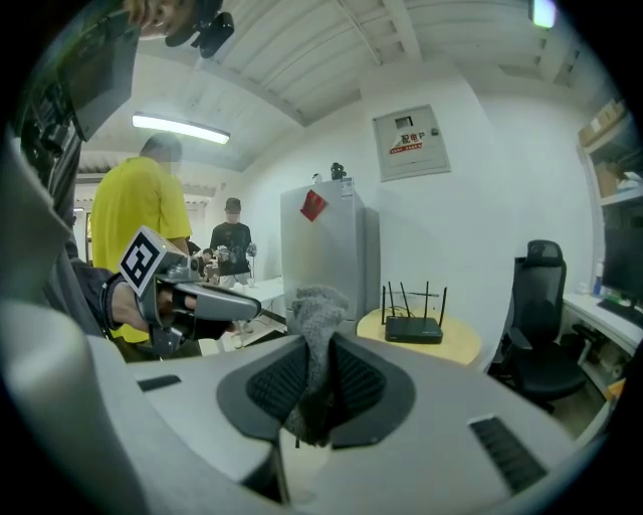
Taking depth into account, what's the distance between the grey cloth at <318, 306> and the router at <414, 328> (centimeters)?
Best guess: 70.9 centimeters.
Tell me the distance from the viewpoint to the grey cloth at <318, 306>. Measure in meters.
I'd estimate 0.100 meters.
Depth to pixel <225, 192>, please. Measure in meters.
Close to 3.183 meters.
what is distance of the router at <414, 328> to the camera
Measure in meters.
It's 0.582 meters away.
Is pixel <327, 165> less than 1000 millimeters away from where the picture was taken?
No.
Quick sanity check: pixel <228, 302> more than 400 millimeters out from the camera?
No.
